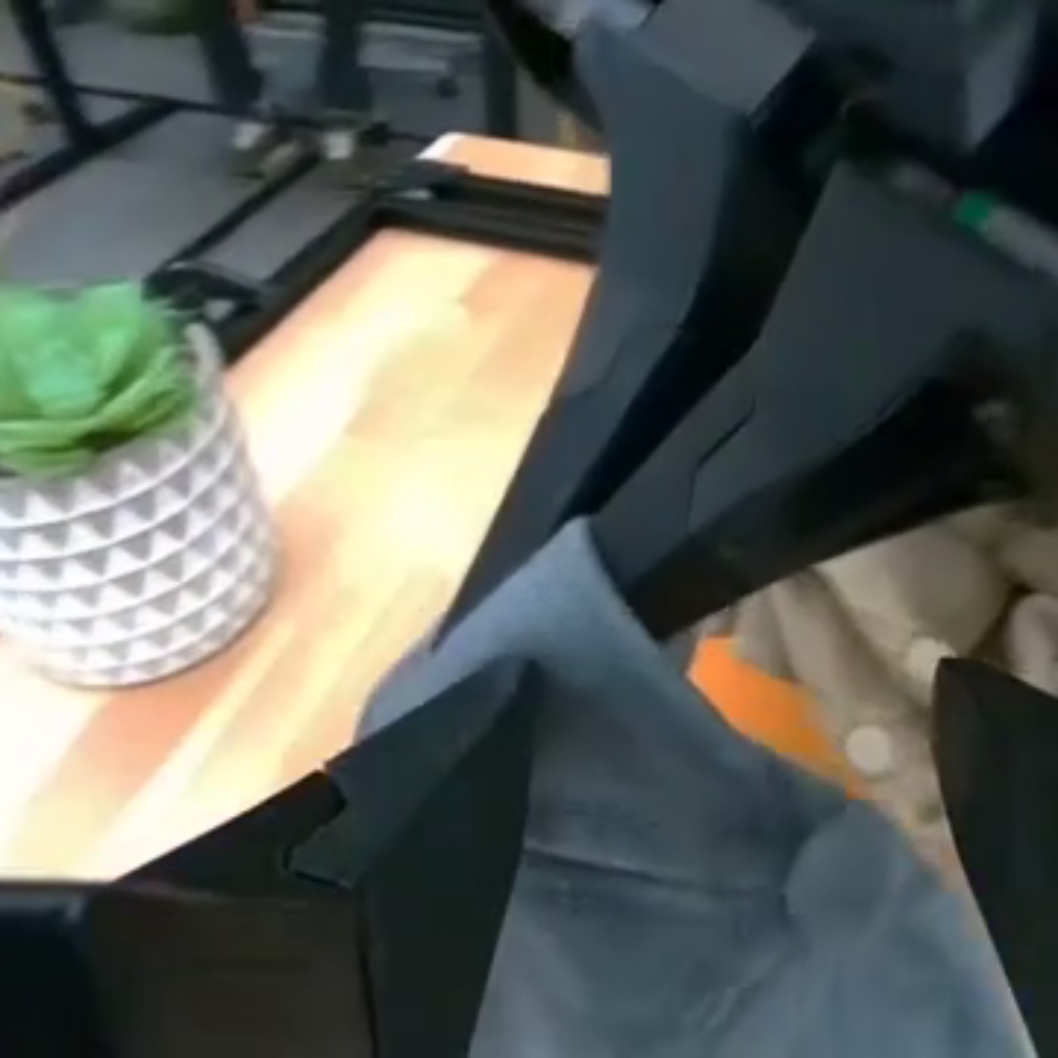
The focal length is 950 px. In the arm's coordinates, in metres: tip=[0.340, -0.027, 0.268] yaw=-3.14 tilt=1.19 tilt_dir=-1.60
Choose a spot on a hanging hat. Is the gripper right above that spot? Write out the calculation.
Hanging hat: at (671, 809)
Going straight down, the gripper lands at: (691, 773)
Offset right in the picture ≈ -0.002 m
Offset up in the picture ≈ 0.000 m
Picture right, in the arm's axes = (cos(yaw), sin(yaw)) = (cos(-3.14), sin(-3.14)) = (-1.000, -0.002)
Picture up, in the arm's axes = (-sin(yaw), cos(yaw)) = (0.002, -1.000)
Move = offset right × picture right + offset up × picture up = -0.002 × (-1.000, -0.002) + 0.000 × (0.002, -1.000) = (0.002, 0.000) m
New position = tip + move = (0.340, -0.027) + (0.002, 0.000) = (0.342, -0.027) m
Distance to move = √(0.002² + 0.000²) = 0.002 m
Lined up (within 0.02 m)? 0.002 < 0.02, so yes
